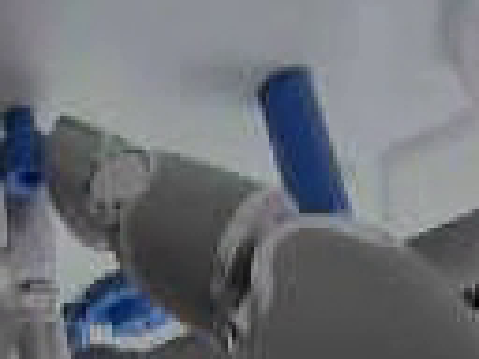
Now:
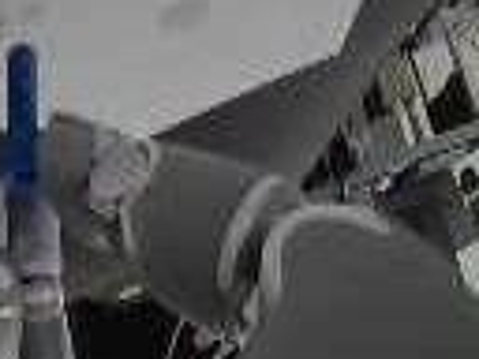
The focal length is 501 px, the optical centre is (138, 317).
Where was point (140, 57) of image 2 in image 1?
out of view
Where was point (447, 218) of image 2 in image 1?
out of view
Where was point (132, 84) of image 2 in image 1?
[475, 188]
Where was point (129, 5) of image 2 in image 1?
out of view
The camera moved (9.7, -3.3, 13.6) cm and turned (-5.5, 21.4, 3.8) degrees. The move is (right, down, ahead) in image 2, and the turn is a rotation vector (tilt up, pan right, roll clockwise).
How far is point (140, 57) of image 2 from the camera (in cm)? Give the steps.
Same point in image 1: out of view, so can't triangulate
Estimated depth ≈ 16.3 cm
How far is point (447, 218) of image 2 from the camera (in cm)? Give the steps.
Same point in image 1: out of view, so can't triangulate
Estimated depth ≈ 115.3 cm
